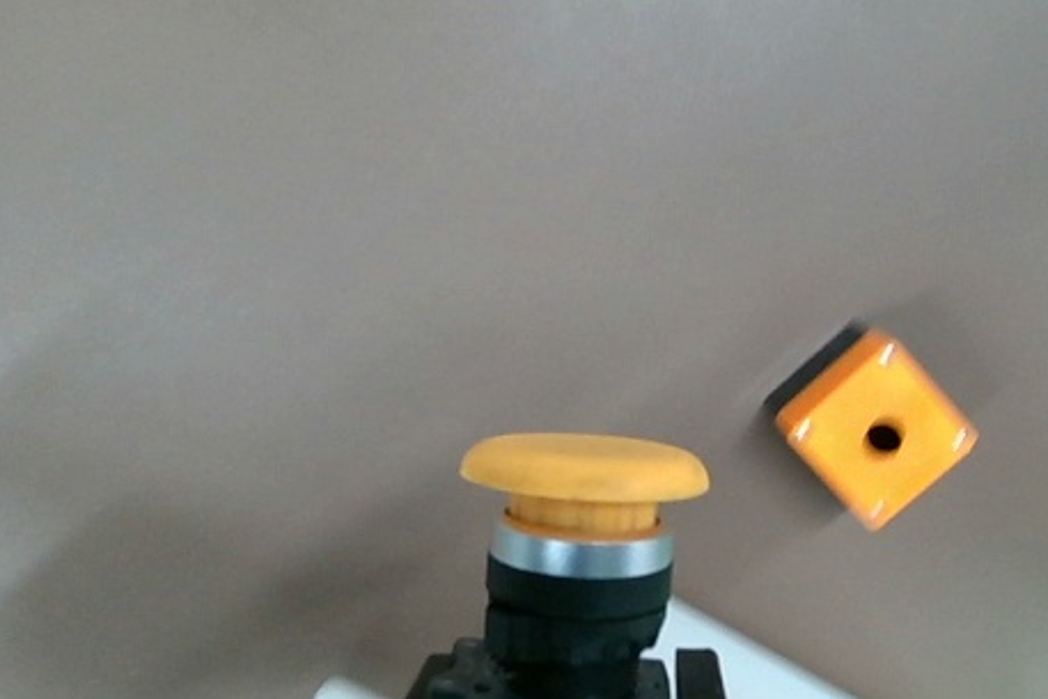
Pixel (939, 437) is 6.0 cm above the table.
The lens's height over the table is 50.7 cm.
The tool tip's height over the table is 36.4 cm.
